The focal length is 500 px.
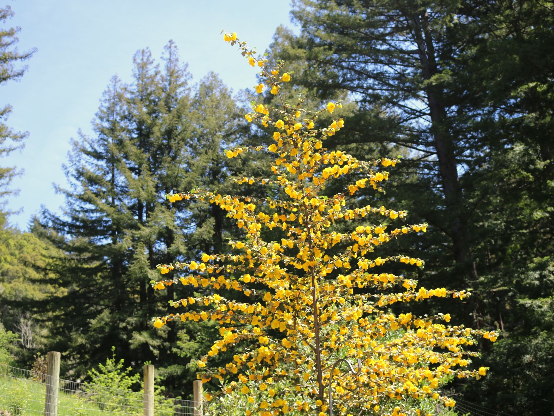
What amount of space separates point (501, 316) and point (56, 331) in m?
14.2

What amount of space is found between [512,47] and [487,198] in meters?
3.00

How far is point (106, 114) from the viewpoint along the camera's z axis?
17.8m

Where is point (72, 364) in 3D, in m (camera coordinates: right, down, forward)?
(-6.24, 4.77, 15.30)

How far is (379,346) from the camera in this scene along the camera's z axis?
127 inches

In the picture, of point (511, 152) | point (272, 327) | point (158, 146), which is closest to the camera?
point (272, 327)

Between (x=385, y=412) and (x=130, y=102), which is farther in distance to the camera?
(x=130, y=102)

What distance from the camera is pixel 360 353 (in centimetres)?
321

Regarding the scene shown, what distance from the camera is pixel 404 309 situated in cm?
1124

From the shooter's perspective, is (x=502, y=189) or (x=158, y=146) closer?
(x=502, y=189)

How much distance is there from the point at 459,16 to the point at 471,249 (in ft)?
19.7

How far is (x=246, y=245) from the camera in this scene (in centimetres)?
334

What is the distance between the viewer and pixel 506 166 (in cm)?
969

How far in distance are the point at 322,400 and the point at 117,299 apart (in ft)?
46.2

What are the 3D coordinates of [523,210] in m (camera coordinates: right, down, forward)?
(5.19, 0.06, 10.38)

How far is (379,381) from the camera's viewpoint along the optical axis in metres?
3.10

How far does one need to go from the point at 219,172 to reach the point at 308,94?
18.3ft

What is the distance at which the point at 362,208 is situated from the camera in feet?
11.5

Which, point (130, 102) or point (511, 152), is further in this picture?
point (130, 102)

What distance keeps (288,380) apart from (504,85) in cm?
776

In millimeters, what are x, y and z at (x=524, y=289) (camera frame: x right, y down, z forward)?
(4683, 1539, 9333)

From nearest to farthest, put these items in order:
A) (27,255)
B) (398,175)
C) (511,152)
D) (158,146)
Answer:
(511,152), (398,175), (158,146), (27,255)

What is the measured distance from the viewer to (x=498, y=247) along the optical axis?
10.6 m
